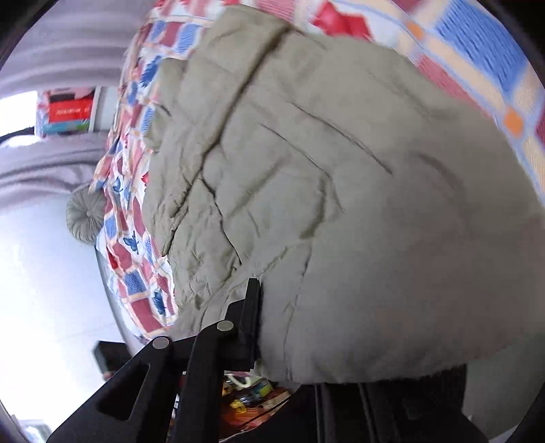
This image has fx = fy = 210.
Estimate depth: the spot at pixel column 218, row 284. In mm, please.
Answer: 283 mm.
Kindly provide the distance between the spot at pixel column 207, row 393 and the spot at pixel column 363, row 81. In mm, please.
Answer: 199 mm.
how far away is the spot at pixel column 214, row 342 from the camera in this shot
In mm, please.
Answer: 66 mm.
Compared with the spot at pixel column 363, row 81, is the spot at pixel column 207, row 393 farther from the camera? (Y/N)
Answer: N.
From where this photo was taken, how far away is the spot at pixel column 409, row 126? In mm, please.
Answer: 104 mm.
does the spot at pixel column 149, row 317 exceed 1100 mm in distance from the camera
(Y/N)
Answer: N.
